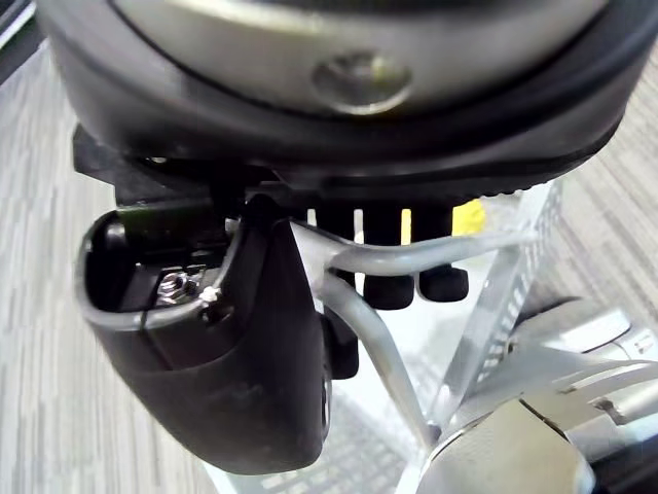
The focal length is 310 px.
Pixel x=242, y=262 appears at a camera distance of 5.4 cm.
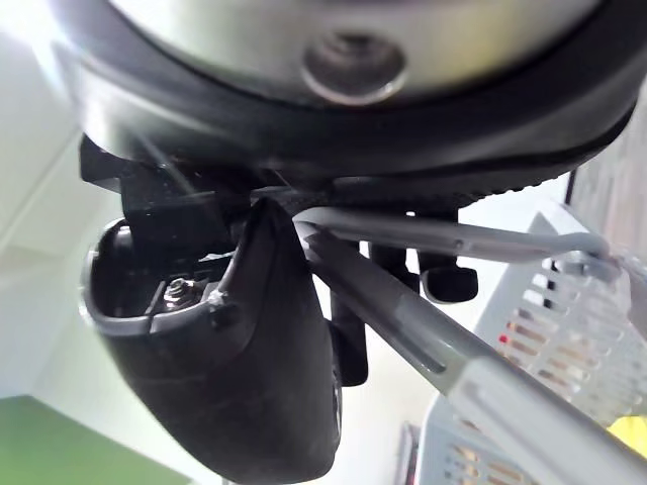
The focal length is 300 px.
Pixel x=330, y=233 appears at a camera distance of 9.2 cm.
